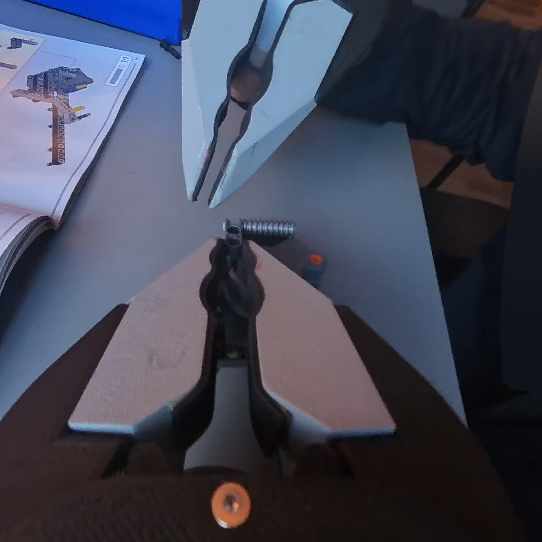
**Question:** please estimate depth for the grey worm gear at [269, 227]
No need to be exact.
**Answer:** ~6 inches

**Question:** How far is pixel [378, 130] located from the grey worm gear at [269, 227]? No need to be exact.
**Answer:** ~9 inches

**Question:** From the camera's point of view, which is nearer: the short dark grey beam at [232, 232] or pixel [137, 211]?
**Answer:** the short dark grey beam at [232, 232]

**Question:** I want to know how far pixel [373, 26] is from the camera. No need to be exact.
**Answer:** ~6 inches

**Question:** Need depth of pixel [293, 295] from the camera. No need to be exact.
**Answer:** ~4 inches

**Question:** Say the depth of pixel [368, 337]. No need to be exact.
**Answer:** ~3 inches

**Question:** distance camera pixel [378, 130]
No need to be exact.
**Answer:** ~13 inches

